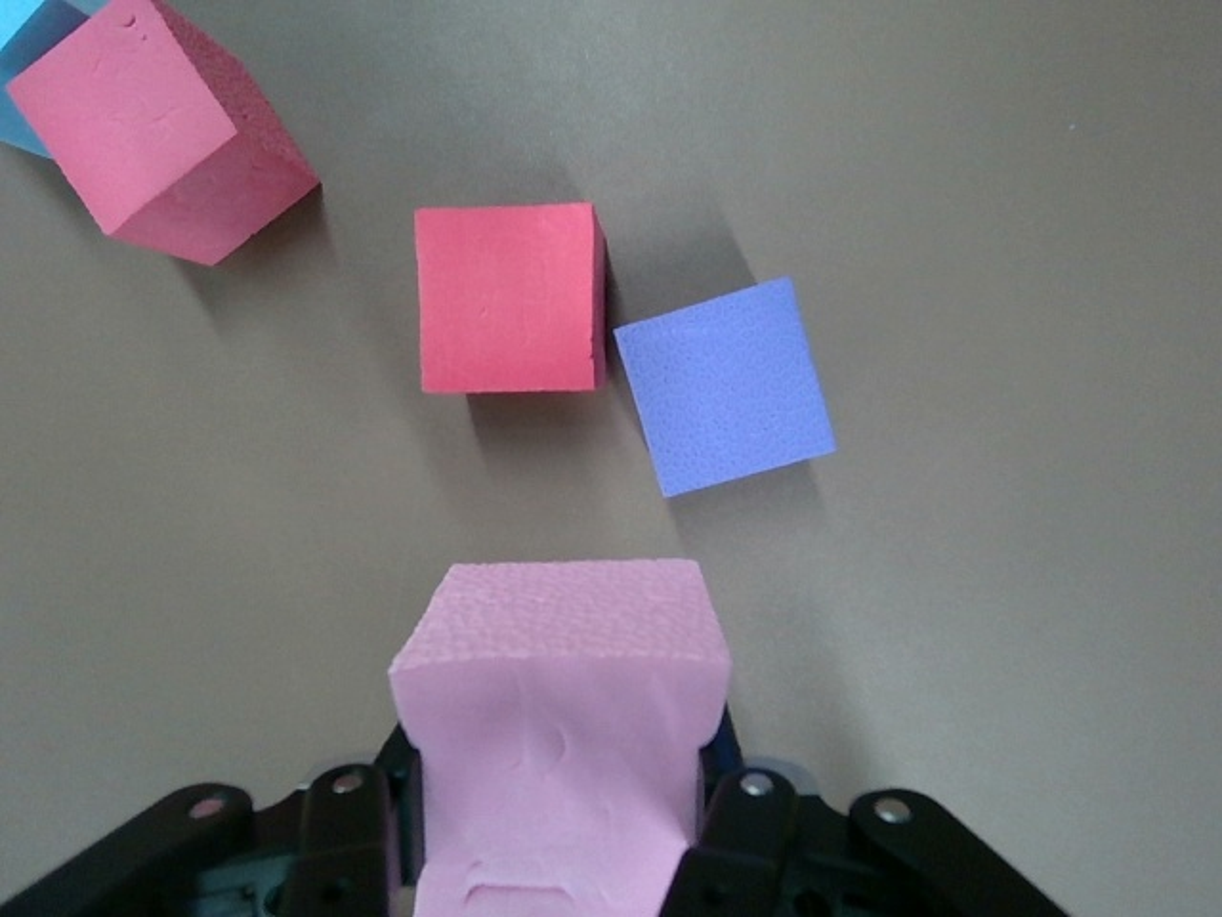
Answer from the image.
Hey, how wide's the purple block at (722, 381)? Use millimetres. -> About 60 millimetres, judging by the image.
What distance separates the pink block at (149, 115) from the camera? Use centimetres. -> Roughly 24.7 centimetres from the viewpoint.
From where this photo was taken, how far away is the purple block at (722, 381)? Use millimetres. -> 248 millimetres or so.
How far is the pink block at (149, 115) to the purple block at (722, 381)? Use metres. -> About 0.212 metres apart.
